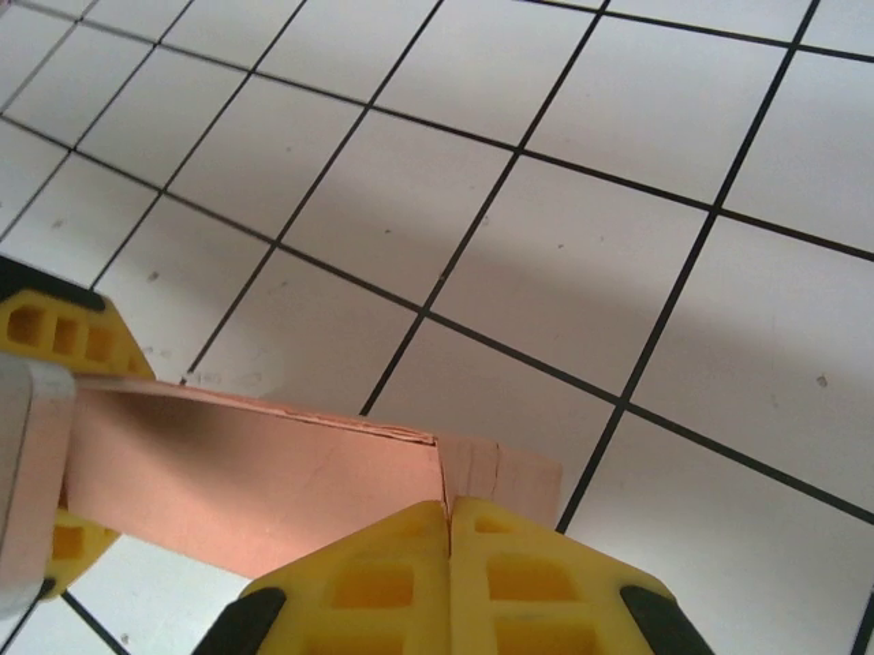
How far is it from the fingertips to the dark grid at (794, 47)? Roughly 29.8 centimetres.
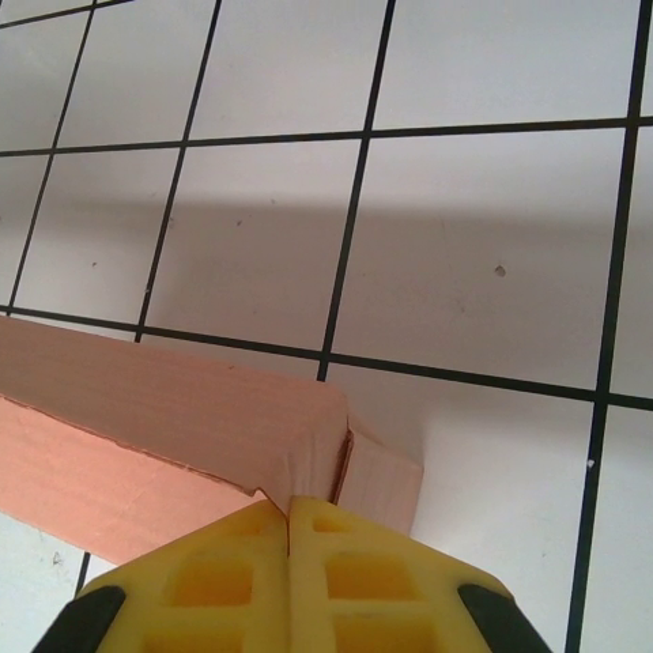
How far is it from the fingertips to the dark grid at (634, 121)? Roughly 19.4 centimetres.
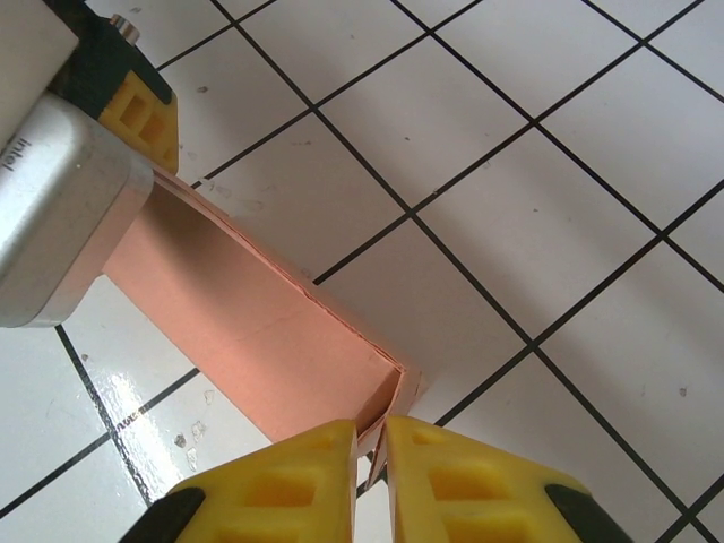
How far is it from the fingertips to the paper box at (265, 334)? Roughly 5.9 centimetres.
